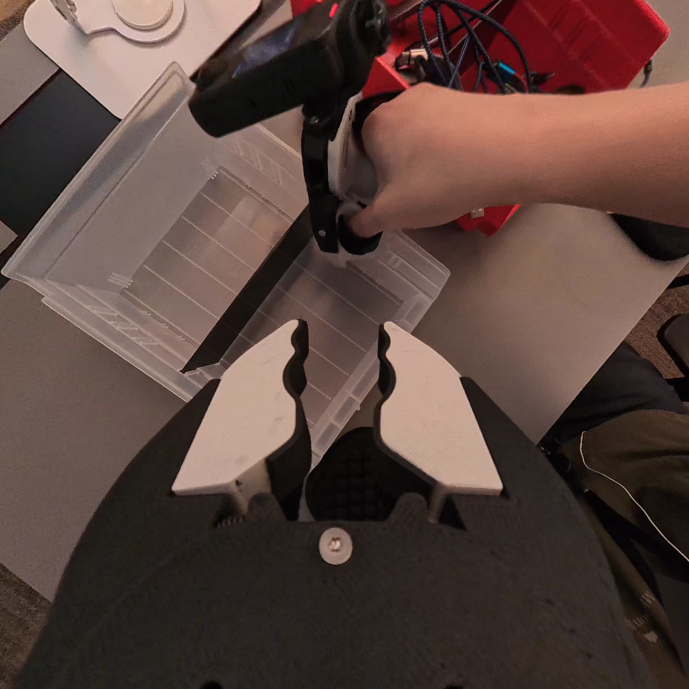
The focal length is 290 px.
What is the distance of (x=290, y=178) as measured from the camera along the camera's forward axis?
30.1 centimetres

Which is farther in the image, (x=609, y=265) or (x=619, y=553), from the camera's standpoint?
(x=609, y=265)

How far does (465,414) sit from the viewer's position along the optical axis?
0.080 meters

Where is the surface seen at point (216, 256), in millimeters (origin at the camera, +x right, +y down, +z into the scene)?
(-146, -101, 329)

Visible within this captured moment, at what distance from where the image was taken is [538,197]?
0.153 meters

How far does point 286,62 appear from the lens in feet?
0.480

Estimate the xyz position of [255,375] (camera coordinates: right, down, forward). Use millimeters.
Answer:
(-29, 10, 94)

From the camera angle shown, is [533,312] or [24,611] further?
[24,611]

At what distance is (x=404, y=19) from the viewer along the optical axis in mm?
326

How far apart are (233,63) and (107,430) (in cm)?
35.6

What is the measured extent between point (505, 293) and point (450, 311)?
7.3 centimetres

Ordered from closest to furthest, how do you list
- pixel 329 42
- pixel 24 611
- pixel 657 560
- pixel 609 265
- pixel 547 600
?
1. pixel 547 600
2. pixel 329 42
3. pixel 657 560
4. pixel 609 265
5. pixel 24 611

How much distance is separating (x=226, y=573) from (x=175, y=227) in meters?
0.369

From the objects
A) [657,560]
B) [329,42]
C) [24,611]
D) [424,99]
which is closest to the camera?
[329,42]

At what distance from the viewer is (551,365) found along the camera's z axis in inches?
14.01

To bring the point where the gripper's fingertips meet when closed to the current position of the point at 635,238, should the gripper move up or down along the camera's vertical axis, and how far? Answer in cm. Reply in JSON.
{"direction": "up", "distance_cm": 12.3}

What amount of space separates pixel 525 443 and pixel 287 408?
62 mm

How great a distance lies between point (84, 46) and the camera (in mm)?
317

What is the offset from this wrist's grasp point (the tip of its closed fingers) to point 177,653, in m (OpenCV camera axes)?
(-0.022, 0.051, -0.105)

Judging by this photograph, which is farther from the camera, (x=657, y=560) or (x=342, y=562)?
(x=657, y=560)

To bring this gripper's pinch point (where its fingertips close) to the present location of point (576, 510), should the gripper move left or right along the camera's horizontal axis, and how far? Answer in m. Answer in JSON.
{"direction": "right", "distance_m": 0.047}

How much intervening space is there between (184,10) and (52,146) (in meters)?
0.212

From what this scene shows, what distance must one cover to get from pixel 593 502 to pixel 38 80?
0.797m

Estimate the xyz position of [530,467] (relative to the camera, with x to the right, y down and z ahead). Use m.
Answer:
(0.043, 0.028, 0.066)

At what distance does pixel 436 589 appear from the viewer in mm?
45

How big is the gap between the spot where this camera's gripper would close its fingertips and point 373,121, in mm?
130

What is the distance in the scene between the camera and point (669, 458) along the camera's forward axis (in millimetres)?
350
